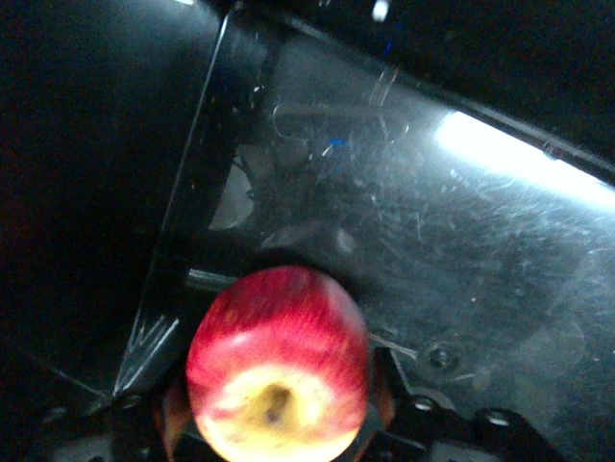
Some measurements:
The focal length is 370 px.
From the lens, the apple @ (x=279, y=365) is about 4.8 inches away.
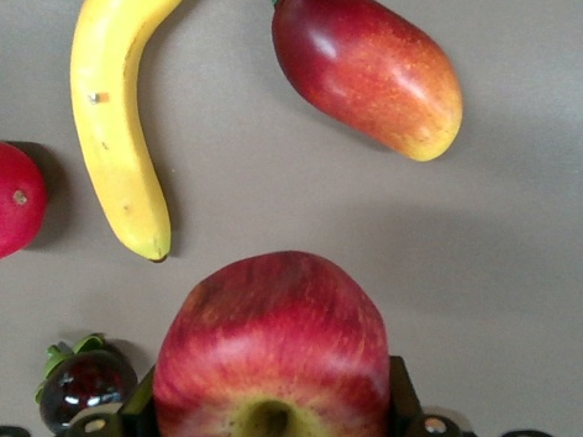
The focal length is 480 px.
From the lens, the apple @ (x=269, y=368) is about 4.6 inches away.
